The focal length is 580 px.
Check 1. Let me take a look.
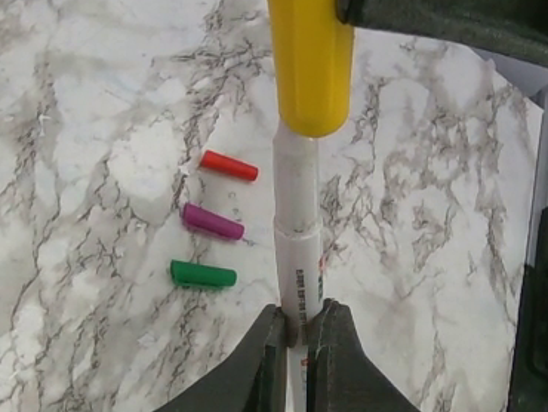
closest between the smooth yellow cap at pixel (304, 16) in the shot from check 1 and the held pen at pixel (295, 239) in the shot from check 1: the smooth yellow cap
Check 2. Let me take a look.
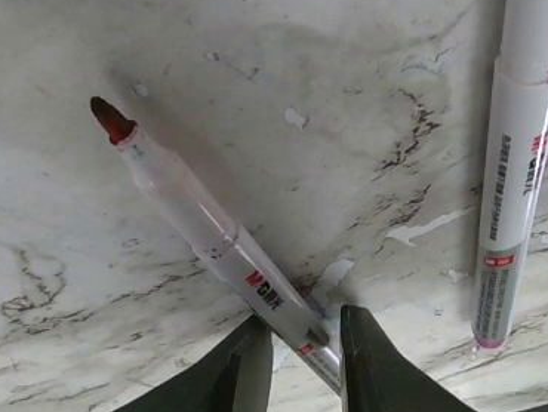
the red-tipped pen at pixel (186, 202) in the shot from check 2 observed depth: 10.1 centimetres
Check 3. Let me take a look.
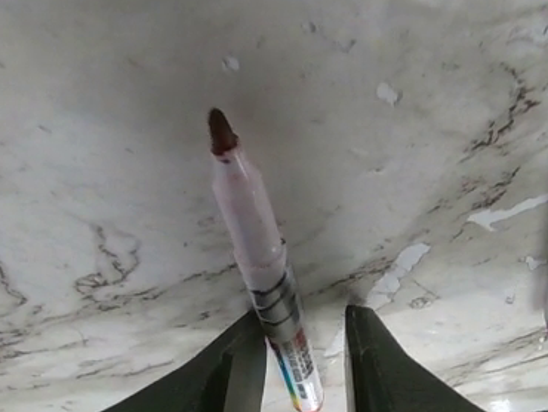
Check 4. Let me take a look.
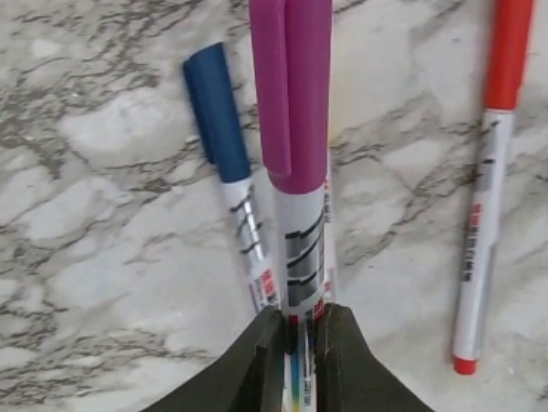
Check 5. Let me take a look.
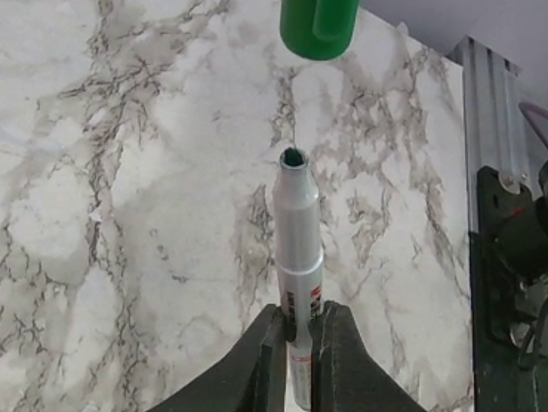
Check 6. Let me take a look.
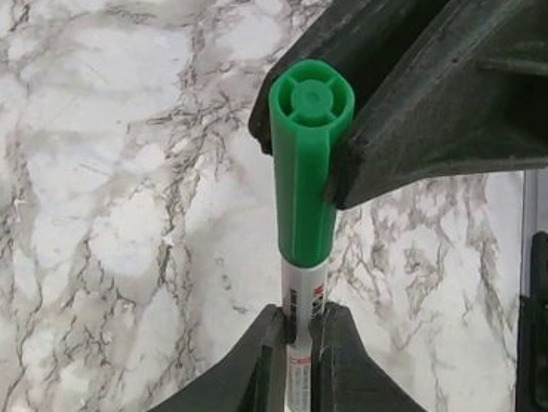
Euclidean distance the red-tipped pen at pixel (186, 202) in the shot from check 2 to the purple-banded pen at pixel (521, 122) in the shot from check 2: 5.5 centimetres
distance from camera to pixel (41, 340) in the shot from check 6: 32.5 centimetres
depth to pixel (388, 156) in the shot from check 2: 10.3 centimetres
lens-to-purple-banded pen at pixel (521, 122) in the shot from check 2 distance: 8.6 centimetres
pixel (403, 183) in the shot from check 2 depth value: 10.9 centimetres
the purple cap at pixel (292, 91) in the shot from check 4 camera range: 8.8 centimetres
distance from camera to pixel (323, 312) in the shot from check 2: 14.8 centimetres
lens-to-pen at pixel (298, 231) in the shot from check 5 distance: 10.6 centimetres
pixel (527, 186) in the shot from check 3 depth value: 10.8 centimetres
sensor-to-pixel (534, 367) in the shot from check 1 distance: 46.4 centimetres
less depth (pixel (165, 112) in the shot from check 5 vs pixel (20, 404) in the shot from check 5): pixel (20, 404) in the shot from check 5
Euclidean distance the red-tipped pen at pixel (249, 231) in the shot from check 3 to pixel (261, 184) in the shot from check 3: 1.0 centimetres
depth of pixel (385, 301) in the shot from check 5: 44.9 centimetres
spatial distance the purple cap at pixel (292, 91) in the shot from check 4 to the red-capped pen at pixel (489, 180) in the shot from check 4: 12.9 centimetres
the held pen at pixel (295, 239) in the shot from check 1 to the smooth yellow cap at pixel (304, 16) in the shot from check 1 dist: 5.0 centimetres
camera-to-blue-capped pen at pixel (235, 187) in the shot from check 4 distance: 18.8 centimetres
